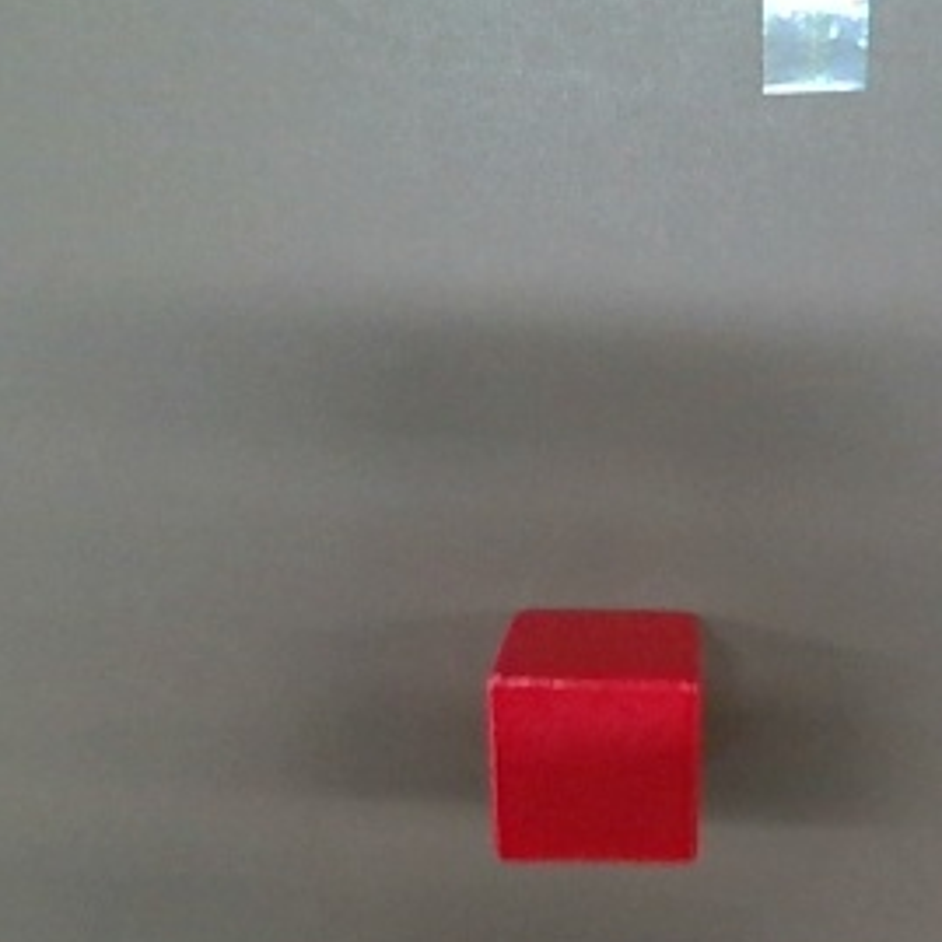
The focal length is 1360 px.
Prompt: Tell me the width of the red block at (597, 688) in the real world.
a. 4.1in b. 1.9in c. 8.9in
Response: b.

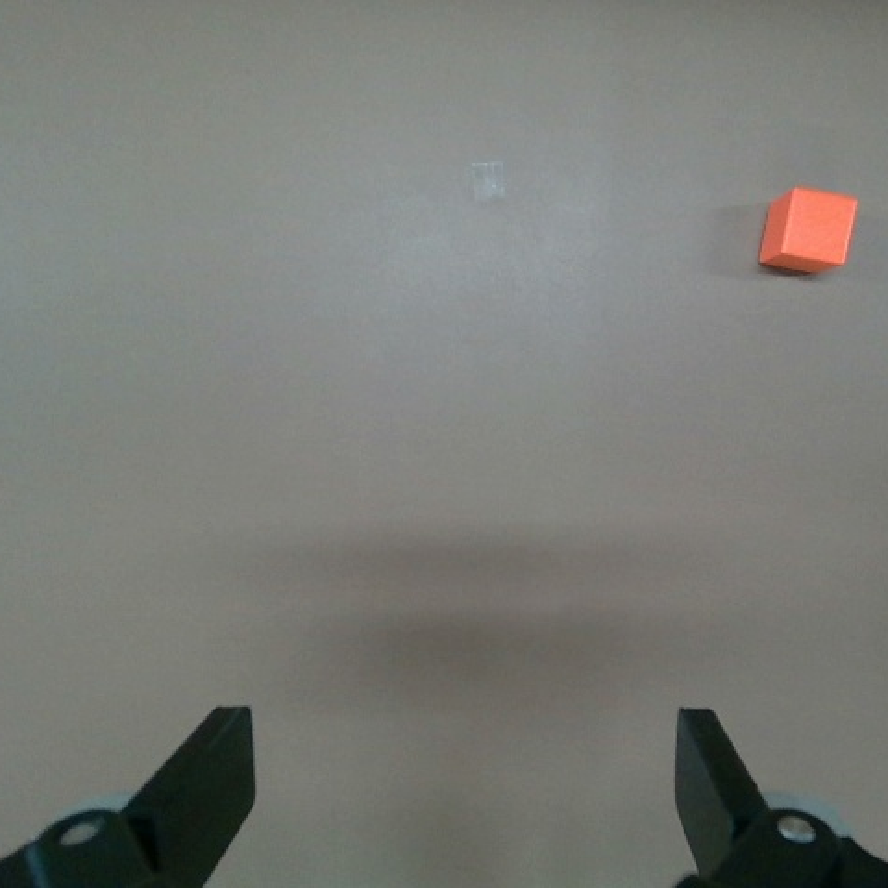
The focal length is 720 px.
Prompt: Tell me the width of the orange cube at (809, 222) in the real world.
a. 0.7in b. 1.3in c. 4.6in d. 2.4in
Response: d.

